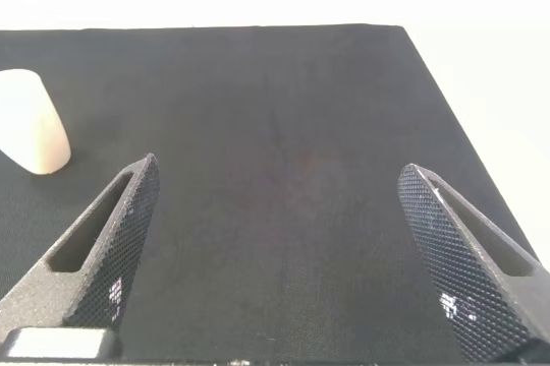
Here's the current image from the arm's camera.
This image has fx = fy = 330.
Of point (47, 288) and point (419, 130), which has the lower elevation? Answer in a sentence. It's point (419, 130).
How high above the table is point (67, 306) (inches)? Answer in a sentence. Its height is 9 in.
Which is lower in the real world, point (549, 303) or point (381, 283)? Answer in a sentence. It's point (381, 283).
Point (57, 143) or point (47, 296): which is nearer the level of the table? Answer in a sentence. It's point (57, 143).
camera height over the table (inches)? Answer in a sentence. It's 11 in up.
